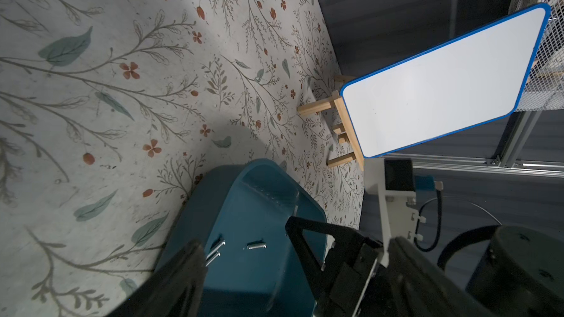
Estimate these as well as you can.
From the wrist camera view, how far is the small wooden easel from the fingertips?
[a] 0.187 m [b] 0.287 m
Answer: b
